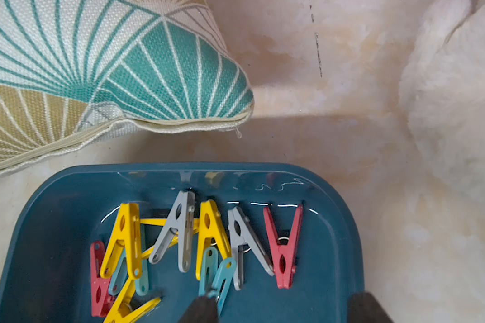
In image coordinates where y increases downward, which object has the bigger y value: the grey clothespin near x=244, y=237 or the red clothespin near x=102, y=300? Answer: the red clothespin
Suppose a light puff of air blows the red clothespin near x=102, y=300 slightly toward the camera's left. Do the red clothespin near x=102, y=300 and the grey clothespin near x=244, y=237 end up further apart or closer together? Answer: further apart
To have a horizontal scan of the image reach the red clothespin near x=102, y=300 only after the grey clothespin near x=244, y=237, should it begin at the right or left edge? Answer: right
